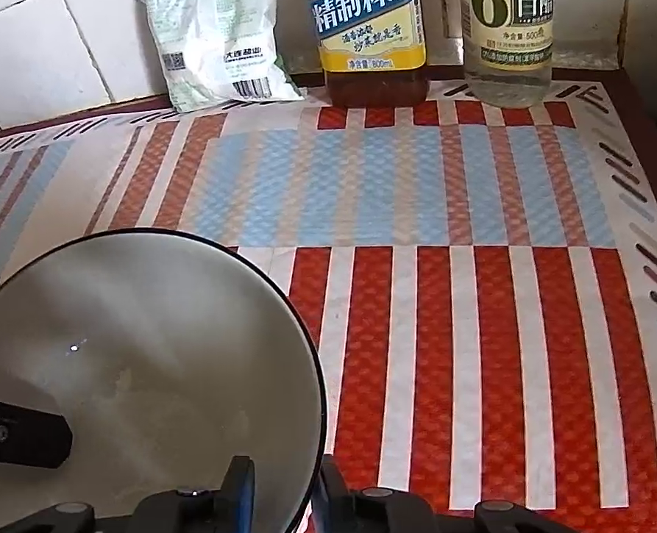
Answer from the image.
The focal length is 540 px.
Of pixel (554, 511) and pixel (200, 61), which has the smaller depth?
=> pixel (554, 511)
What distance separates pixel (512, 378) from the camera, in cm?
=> 24 cm
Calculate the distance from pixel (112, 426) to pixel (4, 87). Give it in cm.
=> 46 cm
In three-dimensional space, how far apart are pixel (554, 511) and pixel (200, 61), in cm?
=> 36 cm
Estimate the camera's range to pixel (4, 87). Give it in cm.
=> 46 cm
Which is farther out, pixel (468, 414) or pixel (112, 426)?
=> pixel (468, 414)
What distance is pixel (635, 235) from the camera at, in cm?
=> 28 cm
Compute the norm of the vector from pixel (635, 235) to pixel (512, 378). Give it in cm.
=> 12 cm
